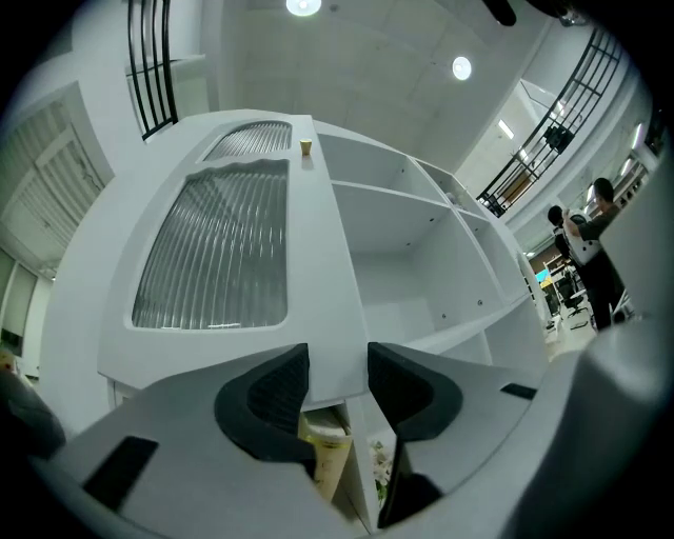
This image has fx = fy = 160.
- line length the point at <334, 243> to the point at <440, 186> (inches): 33.0
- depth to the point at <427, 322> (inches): 18.4
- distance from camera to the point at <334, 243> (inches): 5.3
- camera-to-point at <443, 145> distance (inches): 136.2
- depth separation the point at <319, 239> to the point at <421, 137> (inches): 131.2
